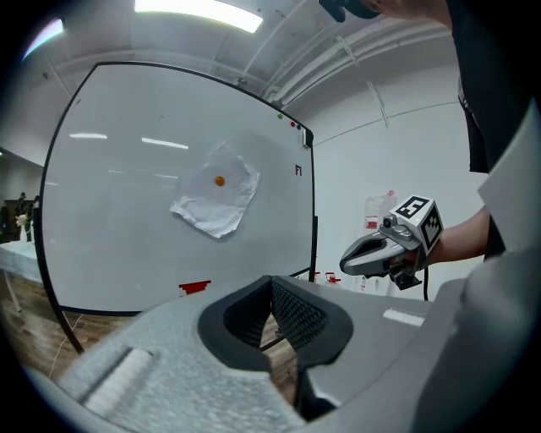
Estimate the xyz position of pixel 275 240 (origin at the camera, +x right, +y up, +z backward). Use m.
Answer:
(0.026, -0.118, -0.568)

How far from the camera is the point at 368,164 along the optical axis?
1.075 m

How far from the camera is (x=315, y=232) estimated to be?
76.1 centimetres

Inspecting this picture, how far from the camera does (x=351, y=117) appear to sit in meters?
1.186

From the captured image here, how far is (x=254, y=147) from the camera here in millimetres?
497

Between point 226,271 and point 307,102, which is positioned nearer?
point 226,271

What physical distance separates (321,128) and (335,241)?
1.541 m

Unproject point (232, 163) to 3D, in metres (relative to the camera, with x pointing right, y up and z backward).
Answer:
(-0.136, 0.186, -0.439)

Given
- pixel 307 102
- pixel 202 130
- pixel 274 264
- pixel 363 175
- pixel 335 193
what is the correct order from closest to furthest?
pixel 202 130 → pixel 274 264 → pixel 363 175 → pixel 335 193 → pixel 307 102

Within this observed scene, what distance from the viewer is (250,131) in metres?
0.486

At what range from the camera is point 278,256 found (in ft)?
1.894

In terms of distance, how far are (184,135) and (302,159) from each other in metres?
0.593

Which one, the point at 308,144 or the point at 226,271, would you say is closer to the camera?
the point at 226,271

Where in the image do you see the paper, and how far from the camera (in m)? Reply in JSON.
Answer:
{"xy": [215, 204], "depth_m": 0.397}

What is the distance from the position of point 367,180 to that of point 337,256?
2.804ft

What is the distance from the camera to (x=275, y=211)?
569 mm

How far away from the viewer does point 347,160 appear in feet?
4.150

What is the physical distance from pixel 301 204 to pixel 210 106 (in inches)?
24.36
